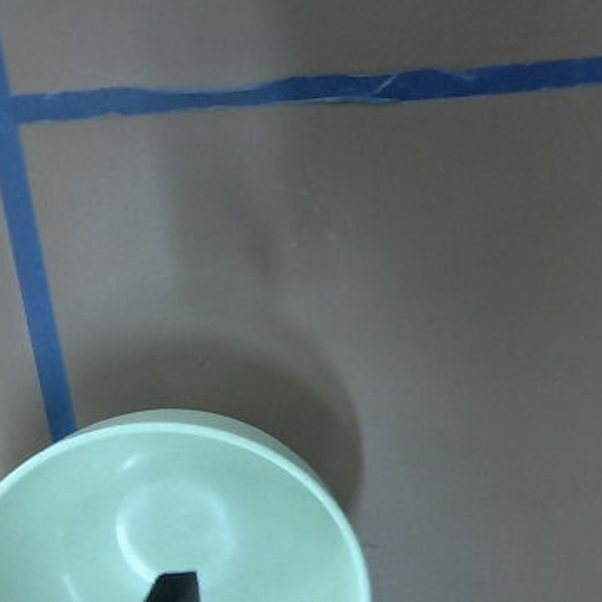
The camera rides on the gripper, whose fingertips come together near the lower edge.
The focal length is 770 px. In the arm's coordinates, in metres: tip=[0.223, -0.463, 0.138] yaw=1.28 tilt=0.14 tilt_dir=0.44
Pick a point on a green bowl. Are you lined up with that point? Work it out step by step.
Green bowl: pixel (232, 556)
Where the gripper would land: (370, 375)
Offset right in the picture ≈ -0.056 m
Offset up in the picture ≈ -0.070 m
Picture right, in the arm's axes = (cos(yaw), sin(yaw)) = (cos(1.28), sin(1.28)) = (0.287, 0.958)
Picture up, in the arm's axes = (-sin(yaw), cos(yaw)) = (-0.958, 0.287)
Move = offset right × picture right + offset up × picture up = -0.056 × (0.287, 0.958) + (-0.070) × (-0.958, 0.287) = (0.051, -0.074) m
Target = tip + move = (0.223, -0.463) + (0.051, -0.074) = (0.274, -0.537) m
Distance to move = √(0.051² + (-0.074)²) = 0.090 m
Lined up (within 0.02 m)? 0.090 ≥ 0.02, so no
